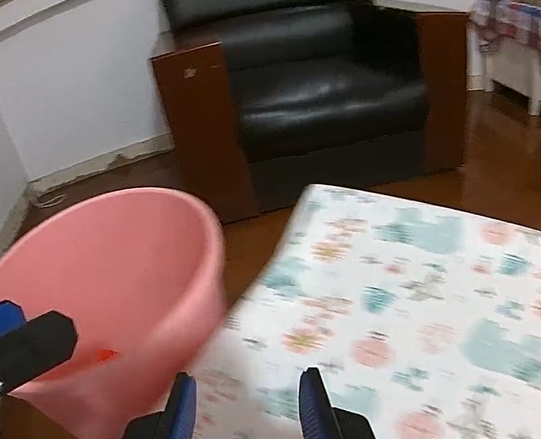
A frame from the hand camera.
Measured from the camera, pixel (331, 64) is 129.7 cm away.
Pixel (144, 169) has a depth from the camera of 173.0 cm.
The distance from the camera to pixel (453, 423) is 18.6 cm.
Checking pixel (275, 72) against pixel (88, 389), the farther from the camera turns out to be pixel (275, 72).
Pixel (73, 235) appears at a camera distance of 37.9 cm.
Along the camera's viewing axis, pixel (536, 408) is 17.9 cm out.
